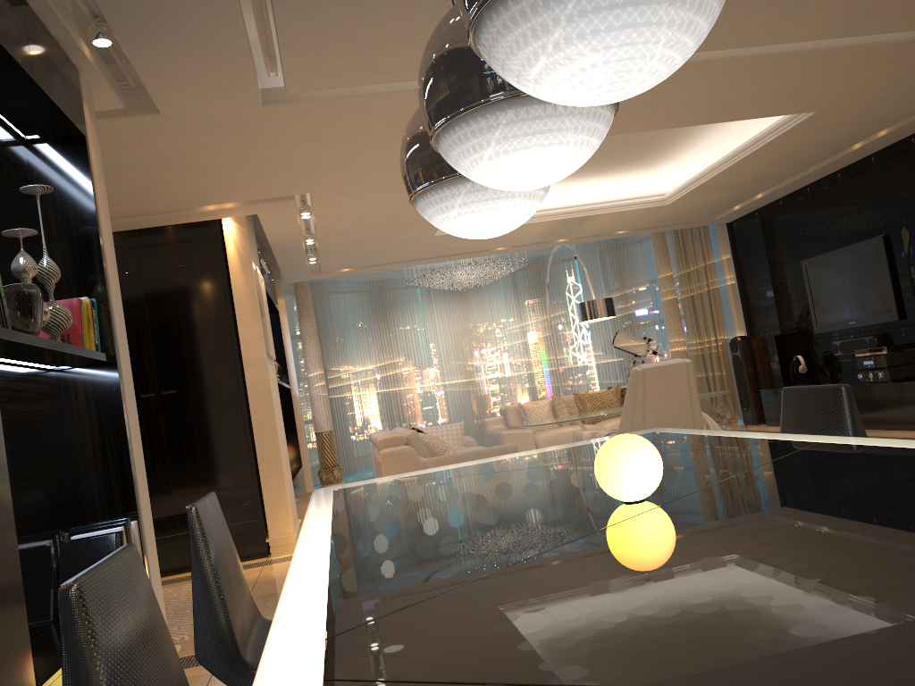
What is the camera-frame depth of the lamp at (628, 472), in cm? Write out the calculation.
Edges: (628, 433), (628, 503)
Physical size parallel to the image plane: about 13.0 cm
Size in the image = 503 - 433 = 70 px
Focal length: about 790 px
Depth = focal length * physical size / size in the image = 790 * 13.0 / 70 = 146.7 cm
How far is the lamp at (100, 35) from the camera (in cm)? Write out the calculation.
Edges: (96, 16), (105, 48)
Physical size parallel to the image plane: about 13.7 cm
Size in the image = sqrt((105 - 96)^2 + (48 - 16)^2) = 33 px
Depth = focal length * physical size / size in the image = 790 * 13.7 / 33 = 328.0 cm
